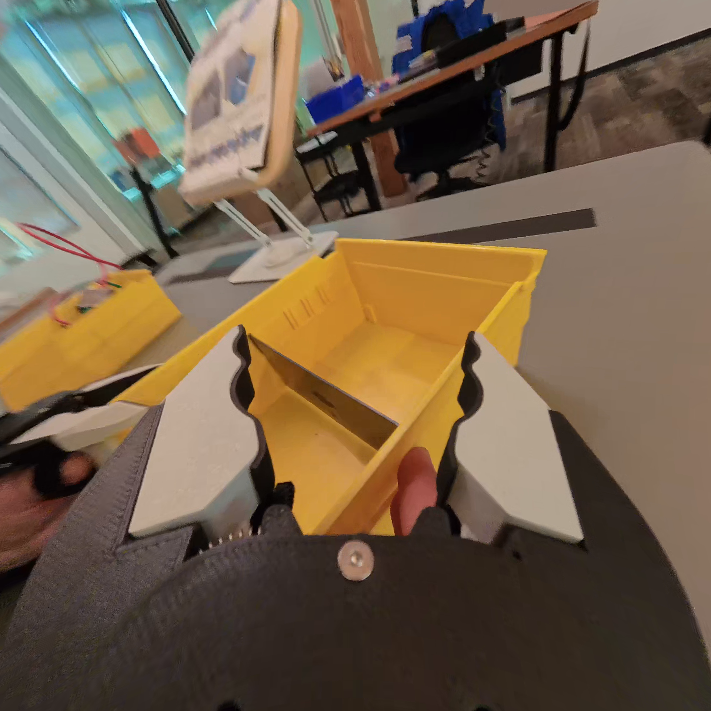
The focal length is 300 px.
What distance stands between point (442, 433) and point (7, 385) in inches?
24.78

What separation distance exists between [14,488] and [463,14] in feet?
8.18

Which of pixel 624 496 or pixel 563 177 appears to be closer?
pixel 624 496

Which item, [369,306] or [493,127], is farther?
[493,127]

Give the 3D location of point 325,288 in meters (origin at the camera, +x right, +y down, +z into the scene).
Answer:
(-0.032, -0.072, 0.320)

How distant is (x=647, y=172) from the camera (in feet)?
1.25

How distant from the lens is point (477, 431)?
7.9cm

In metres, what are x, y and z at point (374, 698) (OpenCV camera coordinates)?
(0.002, 0.043, 0.037)

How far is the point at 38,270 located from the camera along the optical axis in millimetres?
3999

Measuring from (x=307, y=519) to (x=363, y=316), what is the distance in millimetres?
226

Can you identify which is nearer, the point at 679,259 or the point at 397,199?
the point at 679,259

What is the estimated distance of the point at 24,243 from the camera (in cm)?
393.1

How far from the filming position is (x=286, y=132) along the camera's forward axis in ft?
1.35

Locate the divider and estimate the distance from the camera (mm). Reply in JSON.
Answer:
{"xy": [327, 392], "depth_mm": 227}

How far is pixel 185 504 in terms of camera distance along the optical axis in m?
0.06

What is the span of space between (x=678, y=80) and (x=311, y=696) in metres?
3.95

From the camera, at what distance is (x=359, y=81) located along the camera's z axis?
5.129 ft

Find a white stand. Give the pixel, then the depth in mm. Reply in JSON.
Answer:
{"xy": [238, 96], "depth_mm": 475}

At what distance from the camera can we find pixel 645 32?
273.7 centimetres
